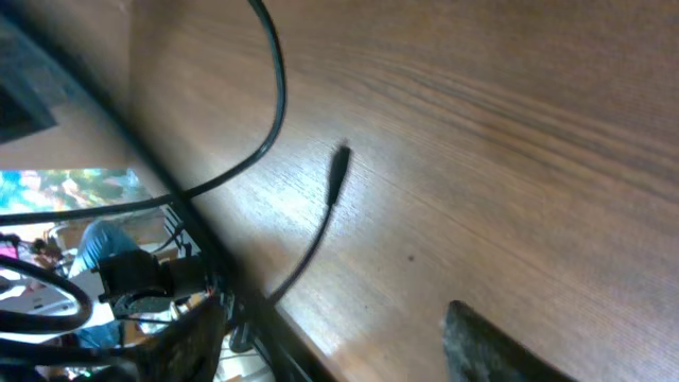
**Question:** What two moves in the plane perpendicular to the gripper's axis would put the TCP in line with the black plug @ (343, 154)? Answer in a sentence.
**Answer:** The in-plane displacement from the gripper axis to the black plug @ (343, 154) amounts to 1 centimetre right and 4 centimetres down.

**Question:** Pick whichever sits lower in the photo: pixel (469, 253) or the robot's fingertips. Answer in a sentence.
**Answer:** In the photo, the robot's fingertips appear lower than pixel (469, 253).

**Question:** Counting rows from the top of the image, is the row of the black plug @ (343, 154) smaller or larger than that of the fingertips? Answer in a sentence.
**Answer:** The row number is smaller for the black plug @ (343, 154).

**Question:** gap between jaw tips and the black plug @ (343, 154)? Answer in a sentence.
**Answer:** The gap between the jaw tips and the black plug @ (343, 154) is about 28 centimetres.

